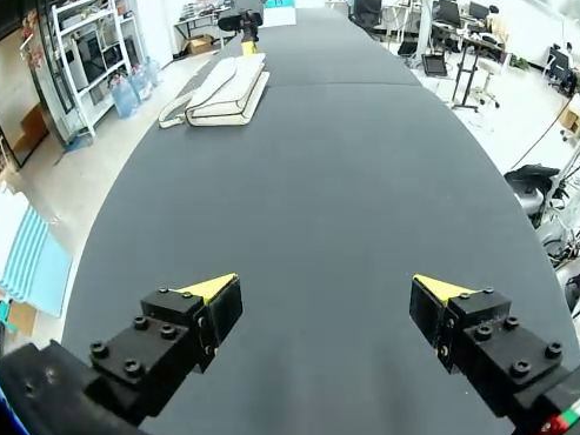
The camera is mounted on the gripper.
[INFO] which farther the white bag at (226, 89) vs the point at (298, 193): the white bag at (226, 89)
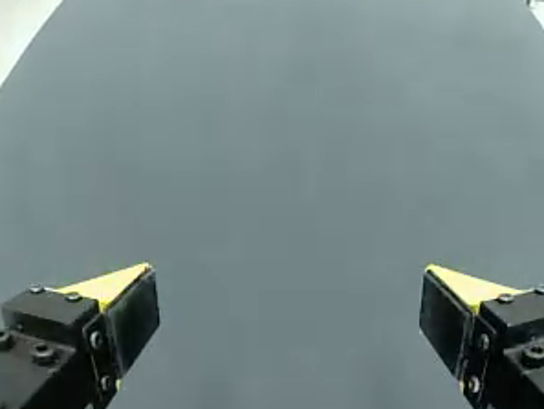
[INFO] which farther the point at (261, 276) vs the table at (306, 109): the table at (306, 109)
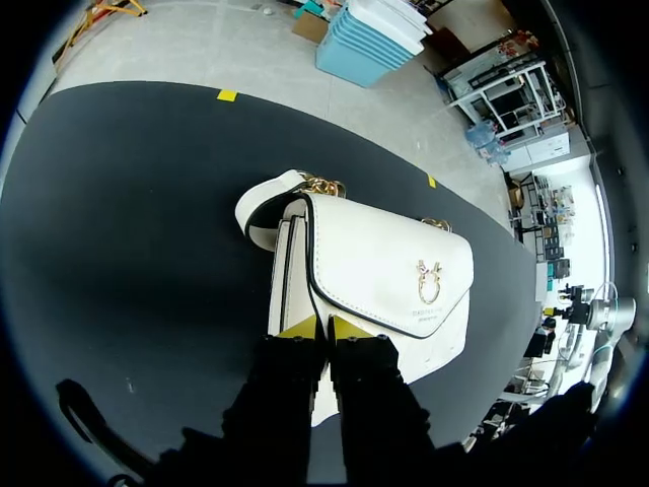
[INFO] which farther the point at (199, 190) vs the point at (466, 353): the point at (466, 353)
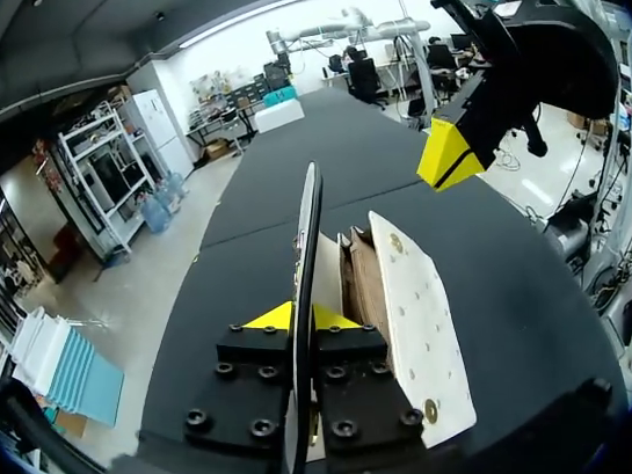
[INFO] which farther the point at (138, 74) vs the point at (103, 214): the point at (138, 74)
